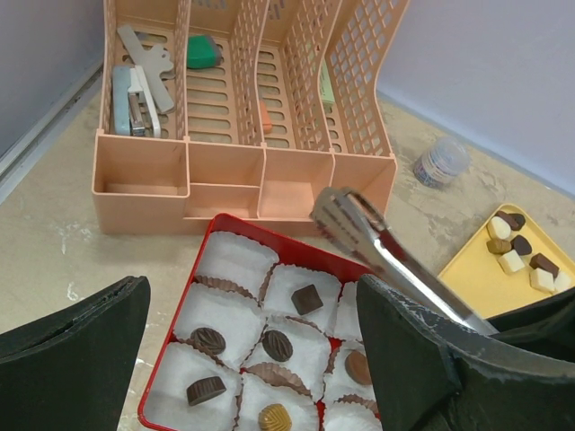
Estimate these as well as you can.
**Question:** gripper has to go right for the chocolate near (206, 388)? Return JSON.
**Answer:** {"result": false}

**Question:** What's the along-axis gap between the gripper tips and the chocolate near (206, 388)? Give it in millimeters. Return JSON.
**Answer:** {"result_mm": 41}

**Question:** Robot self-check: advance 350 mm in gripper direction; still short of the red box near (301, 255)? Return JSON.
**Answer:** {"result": false}

